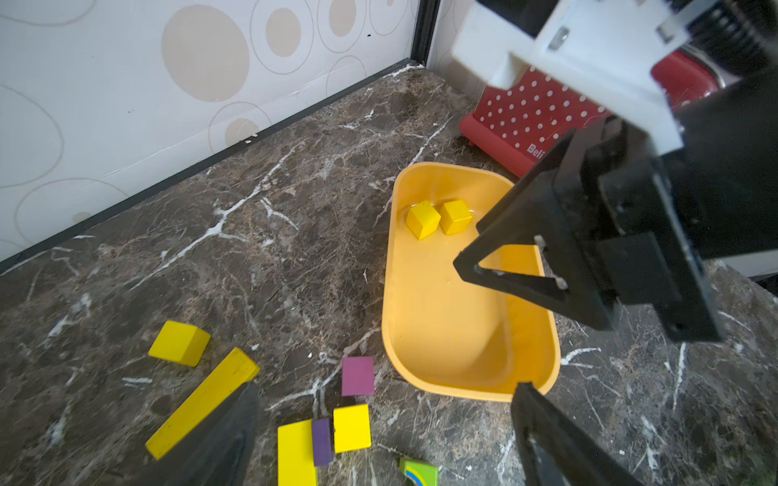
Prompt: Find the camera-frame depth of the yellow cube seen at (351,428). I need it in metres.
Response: 0.23

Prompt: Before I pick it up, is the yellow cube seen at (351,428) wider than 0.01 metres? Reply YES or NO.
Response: YES

